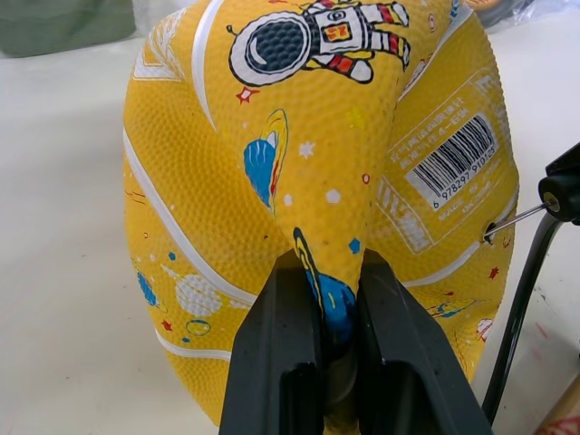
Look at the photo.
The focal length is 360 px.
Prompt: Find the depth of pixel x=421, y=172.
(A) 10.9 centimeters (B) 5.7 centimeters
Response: (A) 10.9 centimeters

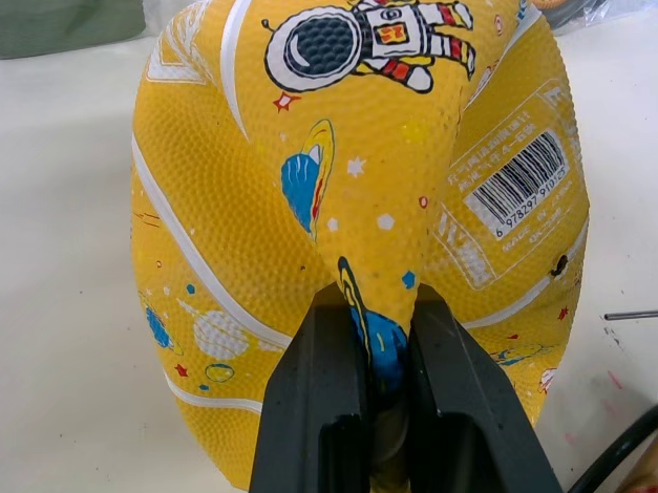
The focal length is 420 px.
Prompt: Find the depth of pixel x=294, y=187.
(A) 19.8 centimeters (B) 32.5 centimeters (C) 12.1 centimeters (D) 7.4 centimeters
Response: (D) 7.4 centimeters

